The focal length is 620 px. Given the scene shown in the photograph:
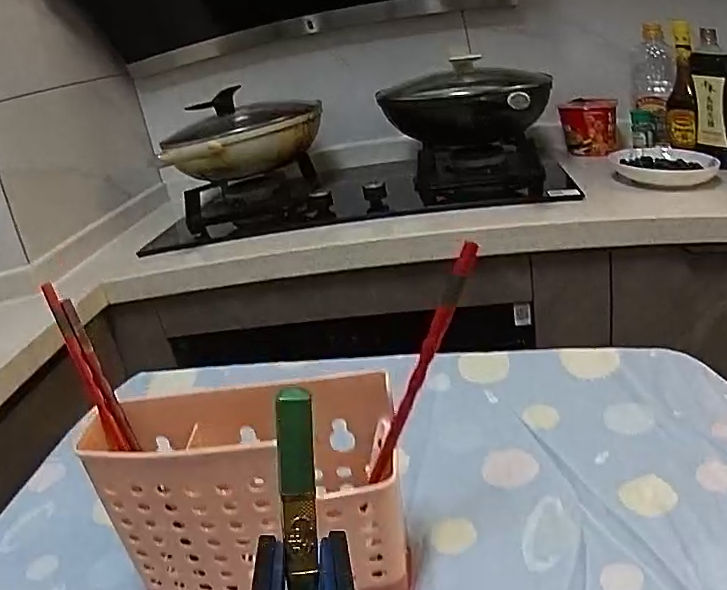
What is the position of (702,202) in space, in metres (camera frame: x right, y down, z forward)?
(0.514, -0.159, 0.840)

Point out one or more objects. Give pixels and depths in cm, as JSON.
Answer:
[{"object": "green chopstick", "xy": [298, 492], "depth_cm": 10.9}]

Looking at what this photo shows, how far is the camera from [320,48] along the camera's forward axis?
1.33 meters

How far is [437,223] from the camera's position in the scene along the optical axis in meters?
0.90

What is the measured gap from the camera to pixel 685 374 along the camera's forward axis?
1.805 ft

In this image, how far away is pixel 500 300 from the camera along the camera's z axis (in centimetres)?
89.8

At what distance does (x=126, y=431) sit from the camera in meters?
0.37

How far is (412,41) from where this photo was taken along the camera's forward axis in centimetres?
129.9

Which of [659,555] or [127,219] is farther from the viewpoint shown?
[127,219]

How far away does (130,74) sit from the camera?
1.38 m

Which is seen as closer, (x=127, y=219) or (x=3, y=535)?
(x=3, y=535)

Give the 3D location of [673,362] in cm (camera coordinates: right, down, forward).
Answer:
(31.5, 5.6, 57.2)

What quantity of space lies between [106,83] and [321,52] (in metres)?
0.49

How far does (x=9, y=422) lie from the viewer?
711 millimetres

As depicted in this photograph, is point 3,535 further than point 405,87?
No

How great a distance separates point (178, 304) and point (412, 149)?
0.67 m

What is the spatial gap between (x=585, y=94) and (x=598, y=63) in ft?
0.26

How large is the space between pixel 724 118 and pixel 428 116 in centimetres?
55.8
